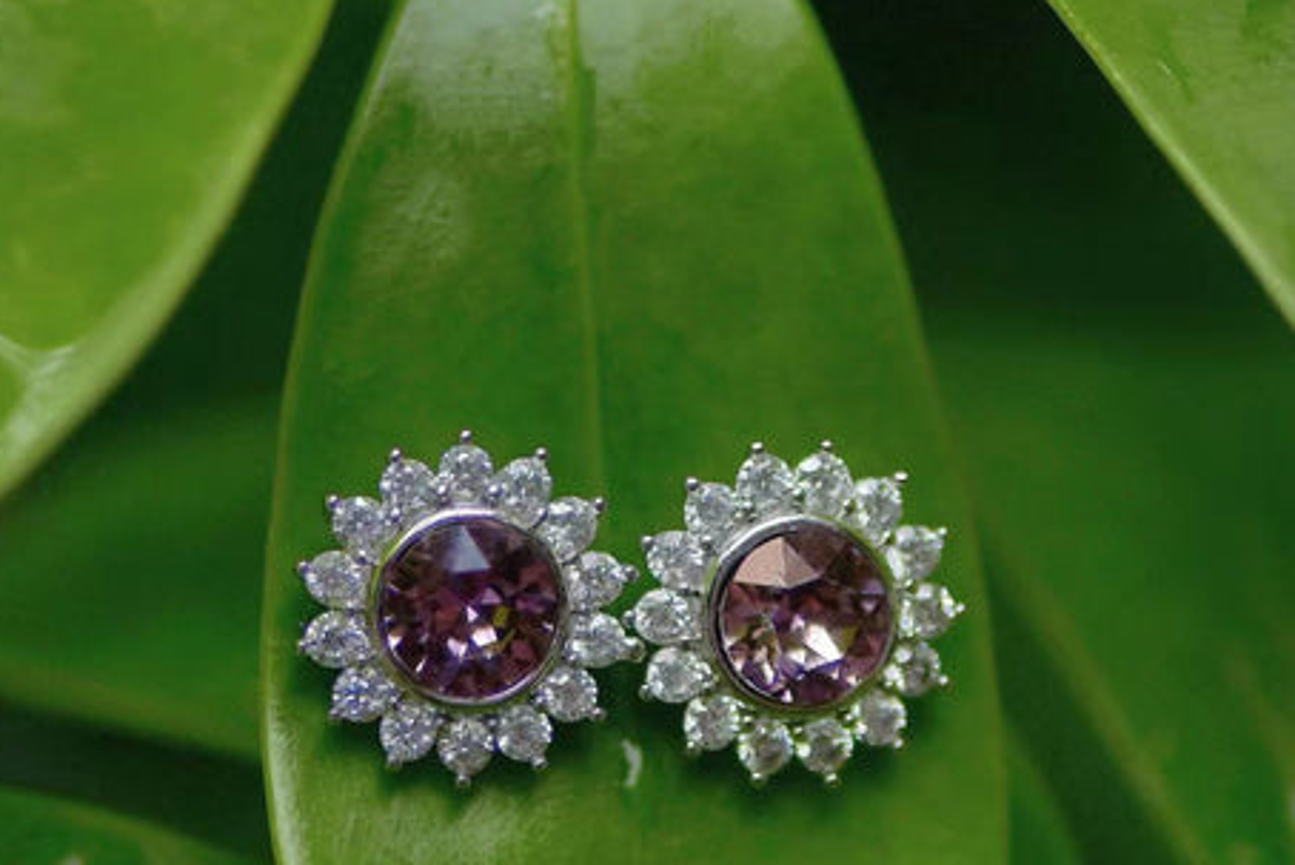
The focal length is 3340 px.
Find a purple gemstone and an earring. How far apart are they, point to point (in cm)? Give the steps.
Purple gemstone: pixel (802, 618), depth ≈ 14.3 cm
Earring: pixel (466, 609), depth ≈ 14.0 cm
Difference across the image ≈ 1.4 cm
Depth difference = 14.3 - 14.0 = 0.3 cm
Total distance = sqrt(difference across the image^2 + depth difference^2) = sqrt(1.4^2 + 0.3^2) = 1.4 cm
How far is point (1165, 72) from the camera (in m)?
0.129
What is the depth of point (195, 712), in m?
0.166
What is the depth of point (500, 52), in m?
0.137
